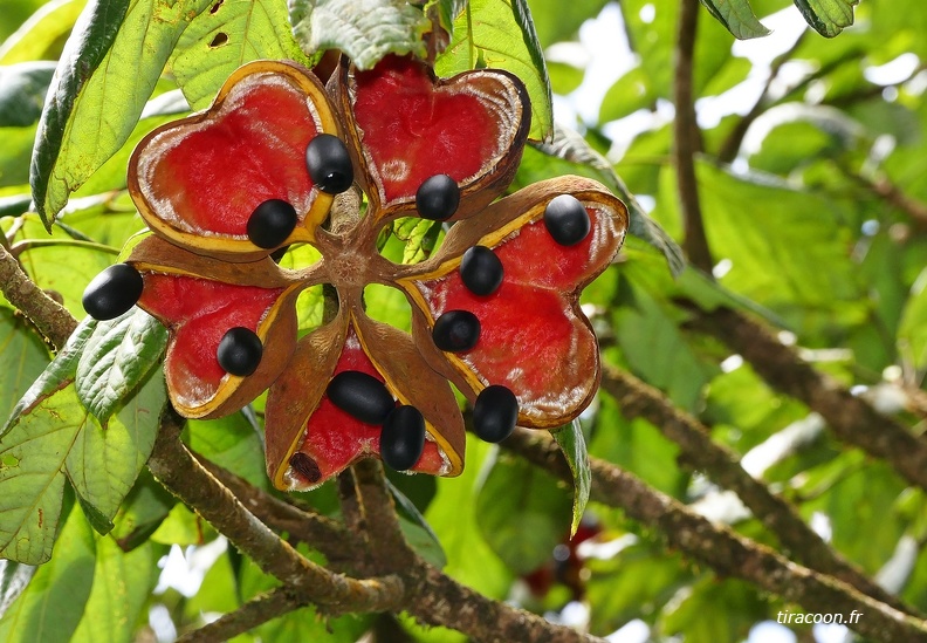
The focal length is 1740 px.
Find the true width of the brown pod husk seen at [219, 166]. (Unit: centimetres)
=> roughly 5.6 cm
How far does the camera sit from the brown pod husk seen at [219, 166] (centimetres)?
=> I'd say 60.3 cm.
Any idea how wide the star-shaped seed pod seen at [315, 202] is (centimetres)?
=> About 15.5 cm, judging by the image.
